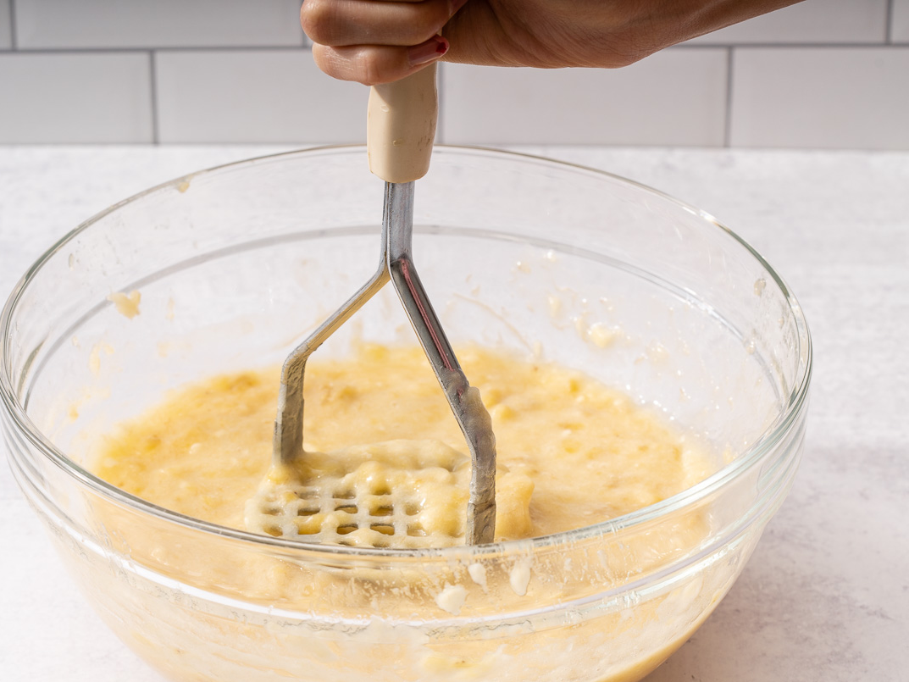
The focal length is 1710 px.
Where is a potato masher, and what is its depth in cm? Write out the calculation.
Pixel: (397, 171)
Opposite edges: (374, 529), (410, 77)
Span in pixels = √((410 − 374)² + (529 − 77)²) = 453 px
Physical span ≈ 14.8 cm
Depth = focal length × physical span / span in pixels = 1710 × 14.8 / 453 = 55.9 cm
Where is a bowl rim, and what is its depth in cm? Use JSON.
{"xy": [420, 553], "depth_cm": 48.7}
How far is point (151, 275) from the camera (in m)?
0.718
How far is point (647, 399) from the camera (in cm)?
73.1
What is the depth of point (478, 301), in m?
0.772
